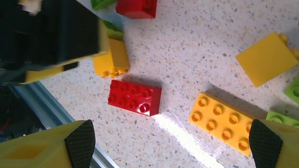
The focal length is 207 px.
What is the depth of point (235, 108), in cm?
19.3
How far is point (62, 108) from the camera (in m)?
0.326
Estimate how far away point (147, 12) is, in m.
0.246
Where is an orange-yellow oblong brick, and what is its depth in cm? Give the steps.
Position in the image: (220, 124)
Endpoints: (217, 138), (232, 108)
Span in the image = √((232 - 217)² + (138 - 108)²) = 34 px
Actual span ≈ 3.1 cm
Depth = focal length × actual span / span in the image = 207 × 3.1 / 34 = 18.9 cm
